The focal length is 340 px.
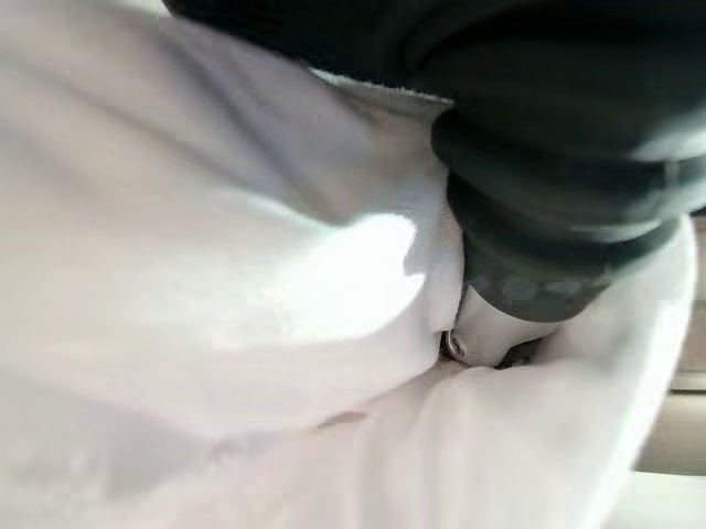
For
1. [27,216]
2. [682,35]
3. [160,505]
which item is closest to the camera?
[682,35]

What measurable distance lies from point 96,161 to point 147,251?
19 mm

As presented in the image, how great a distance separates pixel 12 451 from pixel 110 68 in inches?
3.37

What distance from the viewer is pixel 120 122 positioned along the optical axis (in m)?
0.066

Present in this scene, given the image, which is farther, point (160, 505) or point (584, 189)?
point (160, 505)

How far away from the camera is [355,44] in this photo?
0.061 m

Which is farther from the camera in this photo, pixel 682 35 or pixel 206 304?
pixel 206 304

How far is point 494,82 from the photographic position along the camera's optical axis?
0.169 ft

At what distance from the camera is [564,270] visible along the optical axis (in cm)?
6.6

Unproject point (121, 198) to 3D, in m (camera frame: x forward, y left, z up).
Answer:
(0.069, 0.047, 0.017)

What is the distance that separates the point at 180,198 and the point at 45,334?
4.0 cm

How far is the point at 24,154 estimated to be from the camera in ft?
0.205

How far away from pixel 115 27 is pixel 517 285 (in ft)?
0.294

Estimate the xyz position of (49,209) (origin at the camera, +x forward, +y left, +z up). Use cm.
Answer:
(6.5, 5.8, 1.4)

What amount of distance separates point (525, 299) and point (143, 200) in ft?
0.263

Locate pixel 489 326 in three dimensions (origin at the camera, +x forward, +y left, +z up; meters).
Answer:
(0.082, -0.031, -0.010)

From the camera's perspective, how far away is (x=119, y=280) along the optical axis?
0.230 ft

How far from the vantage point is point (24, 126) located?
0.062 metres

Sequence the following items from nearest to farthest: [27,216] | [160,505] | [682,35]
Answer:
[682,35]
[27,216]
[160,505]

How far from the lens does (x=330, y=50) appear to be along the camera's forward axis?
0.065 metres

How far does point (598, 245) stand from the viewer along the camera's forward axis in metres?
0.065

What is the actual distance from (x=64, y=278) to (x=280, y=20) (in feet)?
0.212

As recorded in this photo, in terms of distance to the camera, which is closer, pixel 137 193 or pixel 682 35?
pixel 682 35
